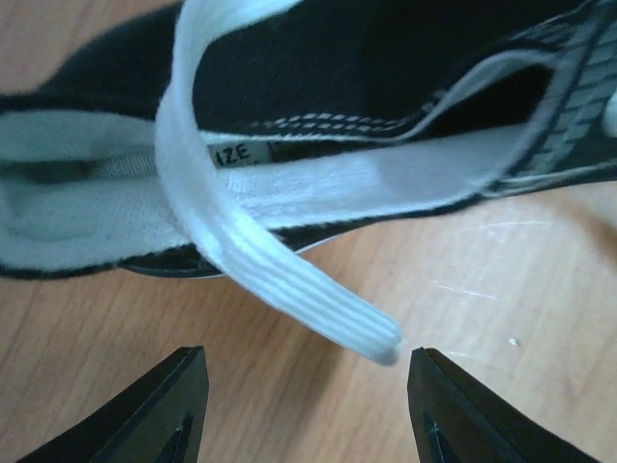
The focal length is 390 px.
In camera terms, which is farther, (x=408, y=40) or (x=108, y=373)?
(x=108, y=373)

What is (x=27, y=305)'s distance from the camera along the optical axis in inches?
4.37

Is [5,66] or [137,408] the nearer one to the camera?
[137,408]

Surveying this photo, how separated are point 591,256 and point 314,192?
4.30 inches

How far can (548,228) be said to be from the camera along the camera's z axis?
0.12 m

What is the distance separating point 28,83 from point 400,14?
10.1cm

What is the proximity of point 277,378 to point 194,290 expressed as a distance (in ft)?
0.12

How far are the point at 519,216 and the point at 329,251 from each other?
62 mm

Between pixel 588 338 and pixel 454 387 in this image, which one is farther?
pixel 588 338

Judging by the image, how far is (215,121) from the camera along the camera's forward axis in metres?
0.07

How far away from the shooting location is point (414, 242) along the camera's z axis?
0.396 ft

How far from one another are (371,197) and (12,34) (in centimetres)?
11.0

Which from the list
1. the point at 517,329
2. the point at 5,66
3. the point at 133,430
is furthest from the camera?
the point at 517,329

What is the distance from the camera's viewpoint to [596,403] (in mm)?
131

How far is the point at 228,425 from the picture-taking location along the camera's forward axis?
120 mm

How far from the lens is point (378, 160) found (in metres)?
0.07

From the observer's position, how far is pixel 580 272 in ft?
0.42

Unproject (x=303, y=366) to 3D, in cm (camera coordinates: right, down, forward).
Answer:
(-0.2, 4.2, 12.1)

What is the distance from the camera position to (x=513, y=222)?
123mm

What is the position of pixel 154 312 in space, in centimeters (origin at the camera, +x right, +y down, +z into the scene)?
(-4.6, 2.4, 11.5)

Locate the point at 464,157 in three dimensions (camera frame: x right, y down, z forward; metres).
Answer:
(0.027, -0.013, 0.067)

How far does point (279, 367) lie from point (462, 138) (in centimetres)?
8.5

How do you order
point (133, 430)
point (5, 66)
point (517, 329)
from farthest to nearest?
point (517, 329), point (5, 66), point (133, 430)
